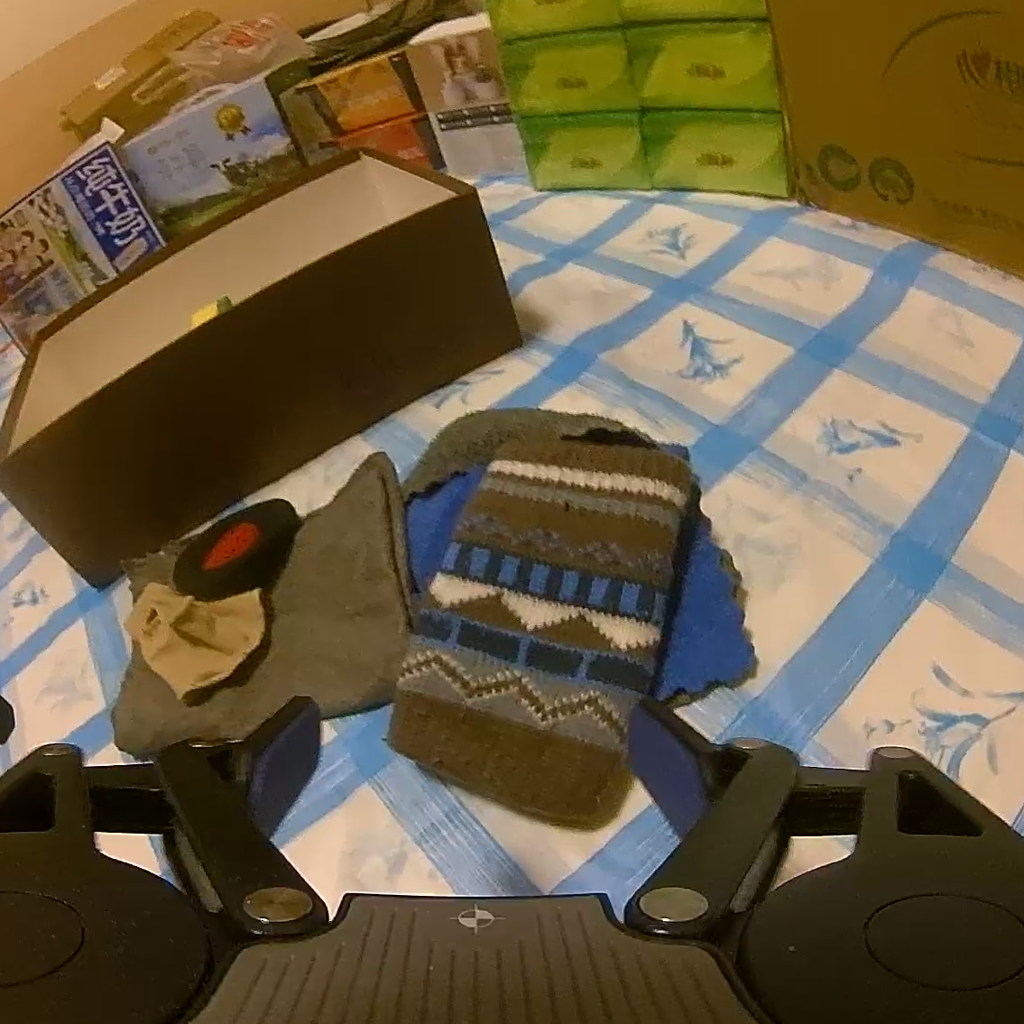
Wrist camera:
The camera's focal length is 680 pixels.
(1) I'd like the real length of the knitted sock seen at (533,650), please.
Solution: 146 millimeters.
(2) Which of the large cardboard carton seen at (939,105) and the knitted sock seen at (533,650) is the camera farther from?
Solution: The large cardboard carton.
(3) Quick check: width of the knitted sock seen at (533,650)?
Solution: 93 millimeters.
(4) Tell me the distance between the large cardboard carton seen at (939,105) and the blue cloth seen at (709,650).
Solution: 414 millimeters.
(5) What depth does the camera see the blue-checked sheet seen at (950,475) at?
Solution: 272 millimeters.
